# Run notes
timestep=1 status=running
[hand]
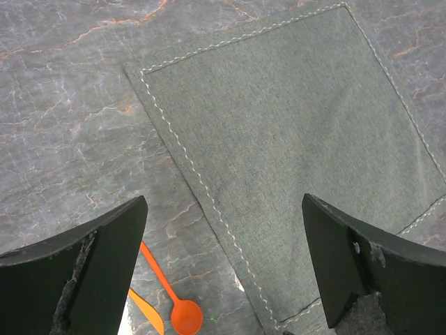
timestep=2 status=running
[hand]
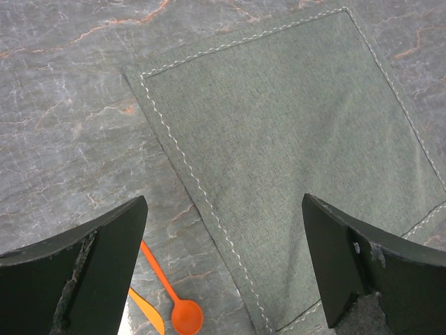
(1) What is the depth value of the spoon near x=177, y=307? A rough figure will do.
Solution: 374mm
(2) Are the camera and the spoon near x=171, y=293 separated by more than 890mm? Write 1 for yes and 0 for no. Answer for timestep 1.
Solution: 0
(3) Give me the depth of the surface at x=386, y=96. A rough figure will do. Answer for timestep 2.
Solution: 551mm
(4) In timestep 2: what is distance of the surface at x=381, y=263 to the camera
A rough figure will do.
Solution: 74mm
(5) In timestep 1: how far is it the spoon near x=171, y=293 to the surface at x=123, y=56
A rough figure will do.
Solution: 360mm
